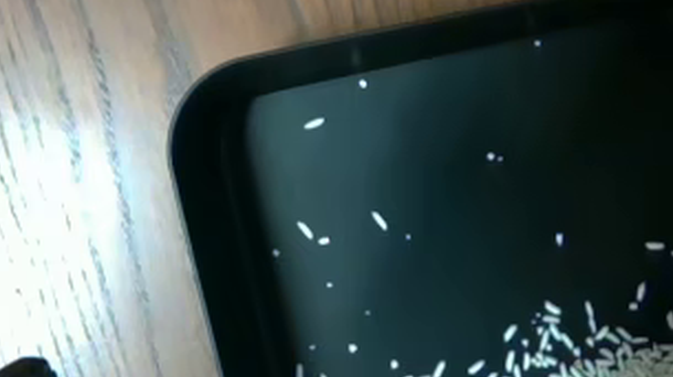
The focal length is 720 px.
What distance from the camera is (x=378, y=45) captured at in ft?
0.693

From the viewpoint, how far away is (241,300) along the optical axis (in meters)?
0.232

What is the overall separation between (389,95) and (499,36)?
0.041m

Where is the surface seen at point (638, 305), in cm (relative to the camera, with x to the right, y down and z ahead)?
(10.5, 4.0, 24.5)

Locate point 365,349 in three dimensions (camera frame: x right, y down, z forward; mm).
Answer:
(10, 53, 242)

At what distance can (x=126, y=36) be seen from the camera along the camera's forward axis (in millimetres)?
230

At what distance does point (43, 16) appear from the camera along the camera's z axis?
0.228m

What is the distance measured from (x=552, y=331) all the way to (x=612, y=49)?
0.098m

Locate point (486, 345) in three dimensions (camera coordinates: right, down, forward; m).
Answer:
(0.051, 0.053, 0.244)

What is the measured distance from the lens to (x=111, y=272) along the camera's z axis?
9.37 inches

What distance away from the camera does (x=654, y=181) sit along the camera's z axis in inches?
9.47

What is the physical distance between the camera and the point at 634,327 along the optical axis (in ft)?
0.808

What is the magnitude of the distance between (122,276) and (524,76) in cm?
14.7

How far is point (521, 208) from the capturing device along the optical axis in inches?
9.41

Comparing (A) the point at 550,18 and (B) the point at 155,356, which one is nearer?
(A) the point at 550,18

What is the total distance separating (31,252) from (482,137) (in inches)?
5.93

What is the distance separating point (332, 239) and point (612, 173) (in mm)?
97

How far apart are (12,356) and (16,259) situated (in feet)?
0.104

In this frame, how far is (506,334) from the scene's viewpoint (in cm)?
24.4

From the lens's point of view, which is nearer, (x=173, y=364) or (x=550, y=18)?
(x=550, y=18)
